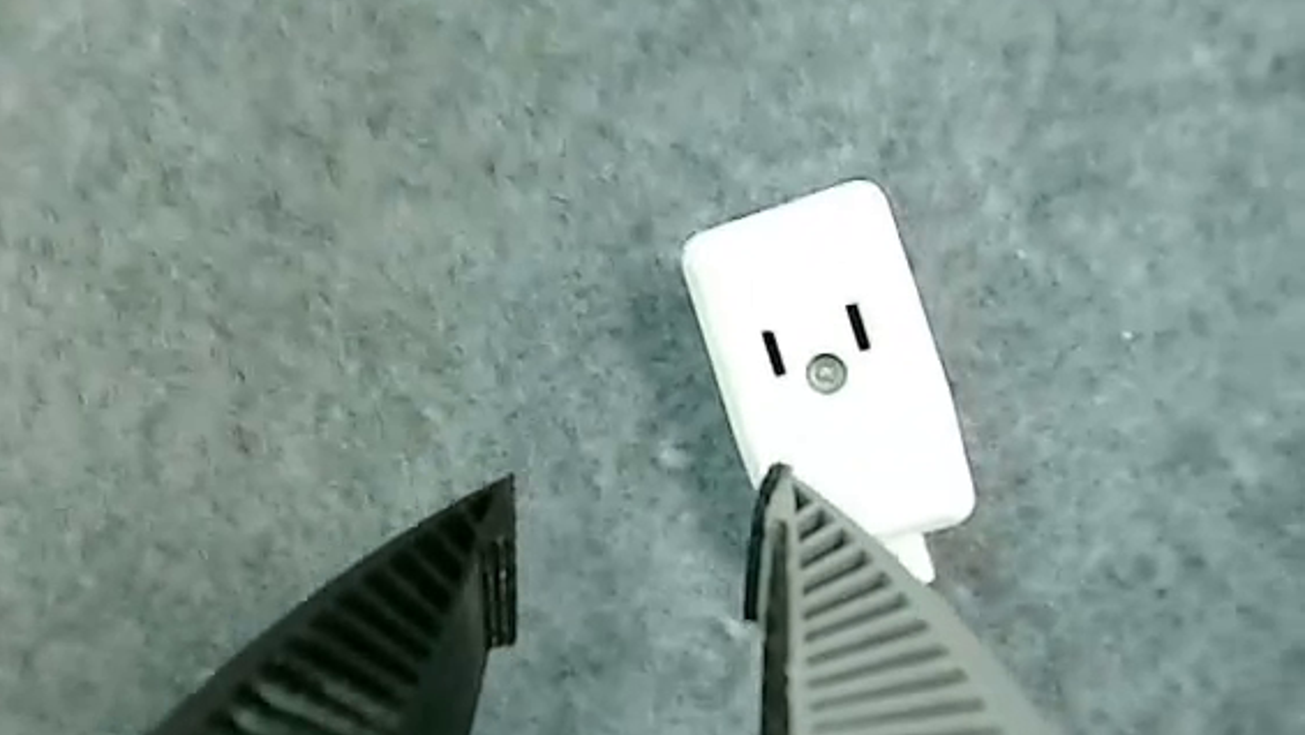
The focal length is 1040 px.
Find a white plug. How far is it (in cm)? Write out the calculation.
Pixel: (814, 327)
Edge pixels: (735, 431), (942, 364)
Apparent size = sqrt((942 - 735)^2 + (431 - 364)^2) = 218 px
Actual size: about 2.8 cm
Depth = focal length * actual size / apparent size = 1040 * 2.8 / 218 = 13.4 cm
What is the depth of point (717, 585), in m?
0.164
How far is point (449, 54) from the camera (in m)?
0.179
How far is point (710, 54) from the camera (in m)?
0.165
